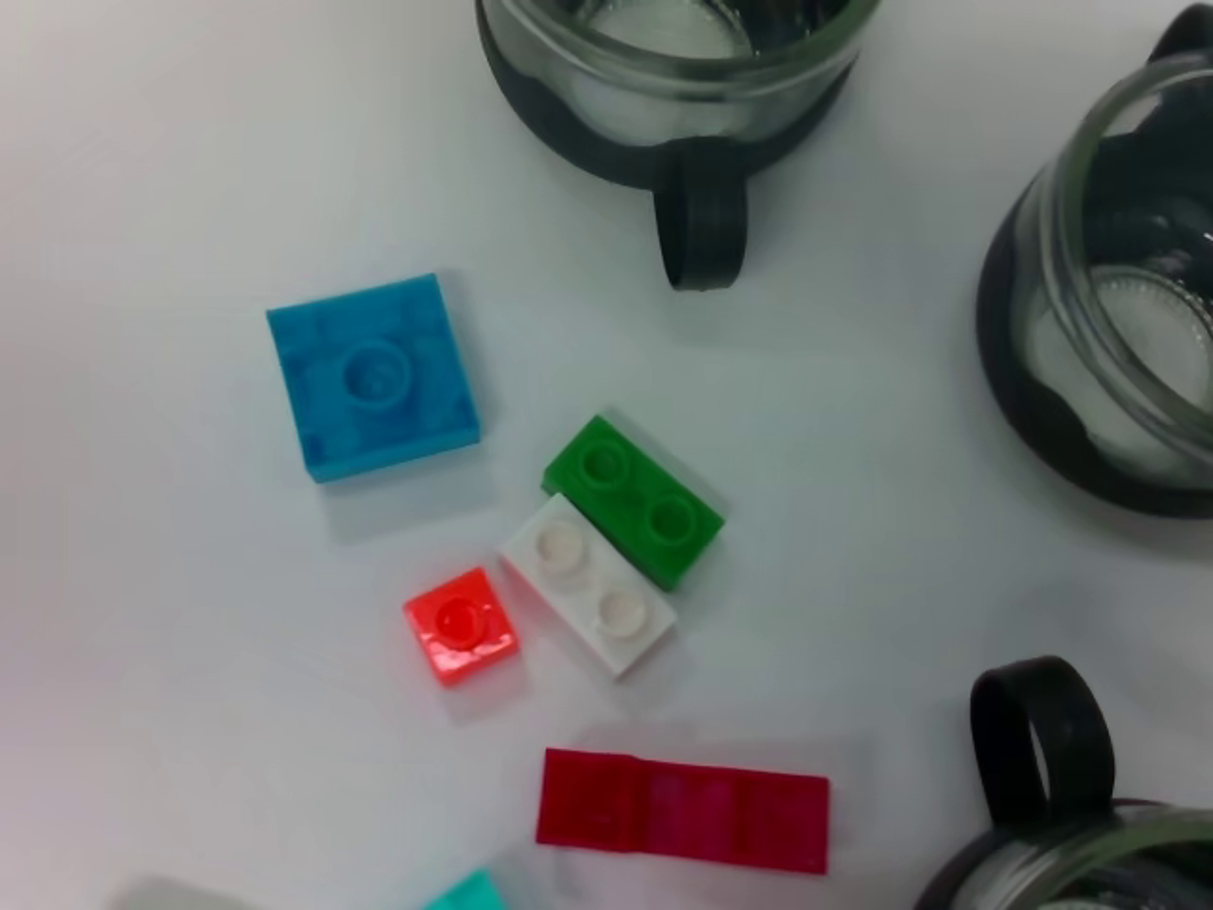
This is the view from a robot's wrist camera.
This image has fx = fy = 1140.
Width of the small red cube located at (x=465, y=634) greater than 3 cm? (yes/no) no
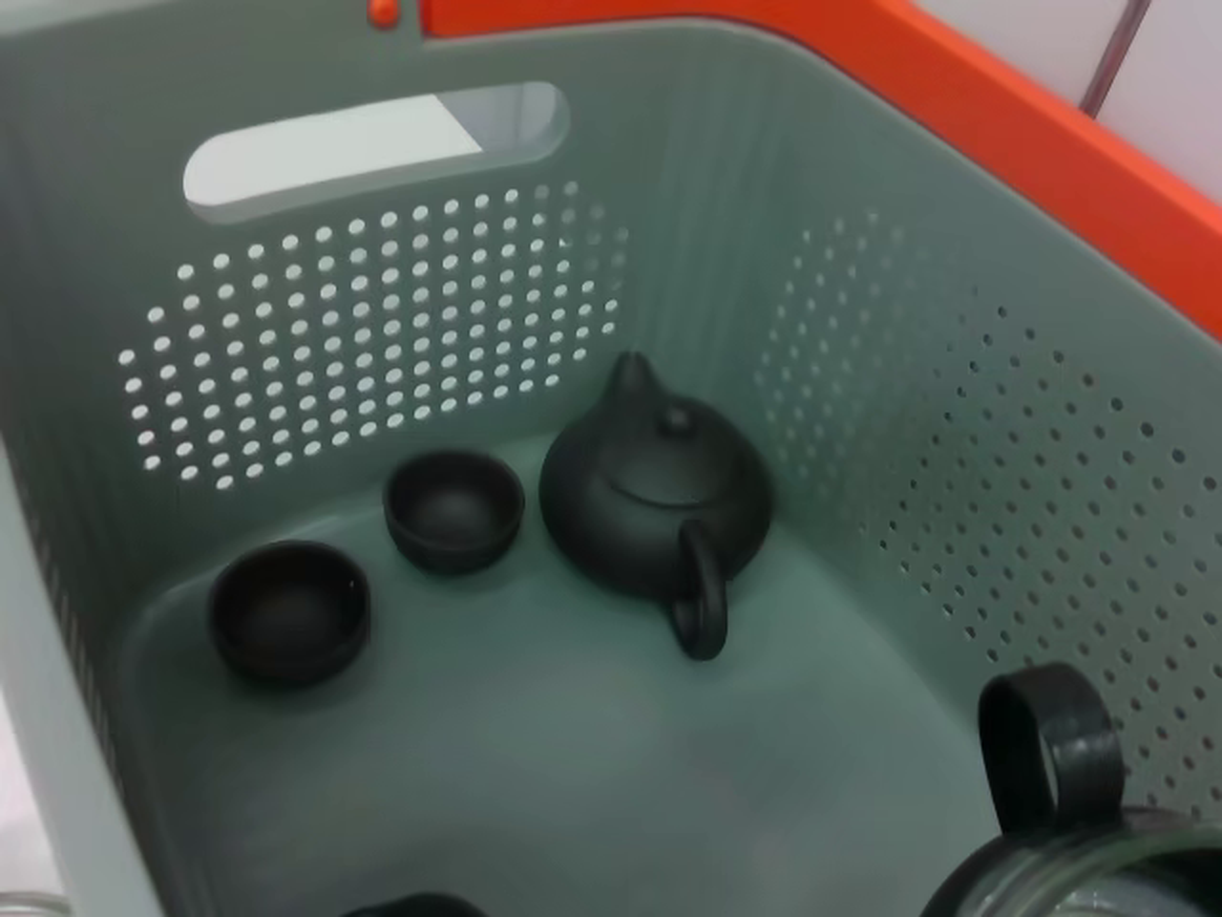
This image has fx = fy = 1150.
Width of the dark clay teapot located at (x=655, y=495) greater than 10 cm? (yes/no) no
